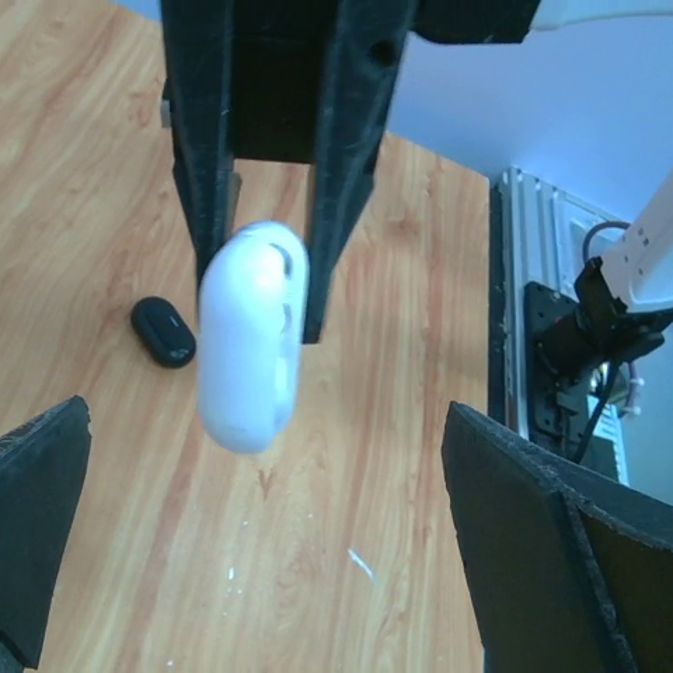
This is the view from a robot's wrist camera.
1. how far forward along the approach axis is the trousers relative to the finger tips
No trousers in view, so I can't say.
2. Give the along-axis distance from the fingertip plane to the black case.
234 mm.
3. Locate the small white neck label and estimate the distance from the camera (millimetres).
This image doesn't seem to have a small white neck label in it.
